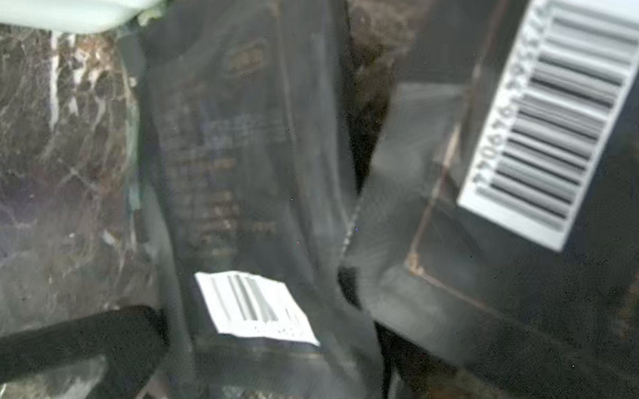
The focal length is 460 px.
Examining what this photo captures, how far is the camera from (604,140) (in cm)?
6.1

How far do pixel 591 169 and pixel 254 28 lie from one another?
75mm

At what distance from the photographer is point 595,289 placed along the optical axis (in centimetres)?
6.5

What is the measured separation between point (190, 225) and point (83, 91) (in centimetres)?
7.9

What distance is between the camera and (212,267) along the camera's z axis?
4.88 inches

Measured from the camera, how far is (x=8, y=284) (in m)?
0.213

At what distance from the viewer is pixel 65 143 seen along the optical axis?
18.1 cm

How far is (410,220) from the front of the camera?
0.253 feet

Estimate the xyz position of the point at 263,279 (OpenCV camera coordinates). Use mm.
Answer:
(-12, 17, 112)

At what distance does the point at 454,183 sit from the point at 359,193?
22mm

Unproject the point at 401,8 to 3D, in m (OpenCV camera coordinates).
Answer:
(0.018, -0.038, 0.093)

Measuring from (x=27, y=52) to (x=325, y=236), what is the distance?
6.49 inches

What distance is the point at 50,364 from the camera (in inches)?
4.98

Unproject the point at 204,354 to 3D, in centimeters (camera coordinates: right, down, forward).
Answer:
(-2.9, 3.8, 13.3)

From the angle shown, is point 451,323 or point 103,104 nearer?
point 451,323

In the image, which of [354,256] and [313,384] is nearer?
[354,256]

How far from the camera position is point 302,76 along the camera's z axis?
0.314ft

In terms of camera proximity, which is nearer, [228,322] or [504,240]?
[504,240]

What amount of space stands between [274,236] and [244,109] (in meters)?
0.028

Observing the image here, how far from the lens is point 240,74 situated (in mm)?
109

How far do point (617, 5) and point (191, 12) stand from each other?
0.318 ft

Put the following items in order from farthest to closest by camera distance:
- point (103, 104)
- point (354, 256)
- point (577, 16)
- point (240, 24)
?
point (103, 104), point (240, 24), point (354, 256), point (577, 16)

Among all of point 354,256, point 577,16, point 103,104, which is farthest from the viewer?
point 103,104
